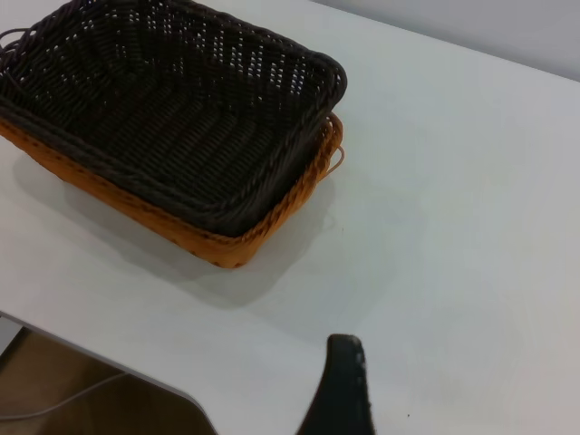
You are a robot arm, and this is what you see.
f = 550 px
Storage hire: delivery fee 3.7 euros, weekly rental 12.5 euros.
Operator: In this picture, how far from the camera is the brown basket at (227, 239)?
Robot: 444 millimeters.
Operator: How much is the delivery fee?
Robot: 3.7 euros
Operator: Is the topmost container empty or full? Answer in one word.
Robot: Empty
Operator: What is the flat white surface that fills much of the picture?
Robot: It is a tabletop.
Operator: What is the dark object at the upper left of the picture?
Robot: It is a woven basket.
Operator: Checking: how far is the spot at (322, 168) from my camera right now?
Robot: 490 millimeters.
